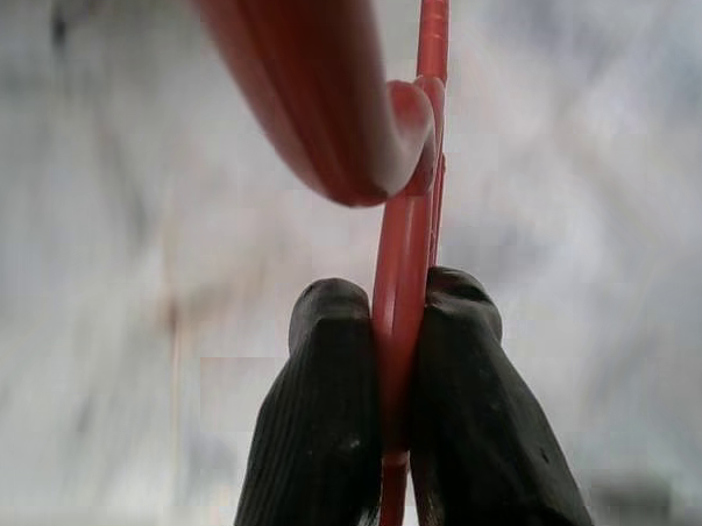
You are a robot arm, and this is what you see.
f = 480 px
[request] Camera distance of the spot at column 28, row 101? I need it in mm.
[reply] 921 millimetres
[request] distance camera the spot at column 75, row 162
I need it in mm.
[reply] 872 millimetres
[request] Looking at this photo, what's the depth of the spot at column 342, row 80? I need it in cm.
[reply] 6.5 centimetres
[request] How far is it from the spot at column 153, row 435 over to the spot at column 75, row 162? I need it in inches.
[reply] 20.3 inches
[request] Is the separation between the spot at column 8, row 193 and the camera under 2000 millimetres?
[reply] yep
